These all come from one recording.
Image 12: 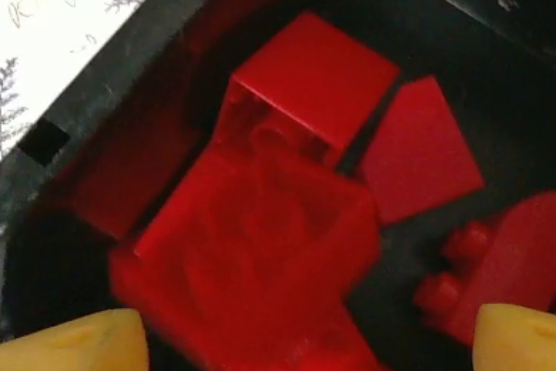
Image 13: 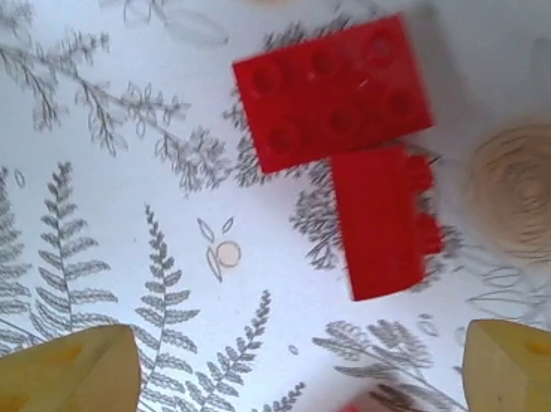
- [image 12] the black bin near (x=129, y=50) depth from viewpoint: 4.2in.
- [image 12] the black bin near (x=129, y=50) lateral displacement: 1.3in to the left.
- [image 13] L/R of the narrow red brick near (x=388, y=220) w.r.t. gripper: Right.
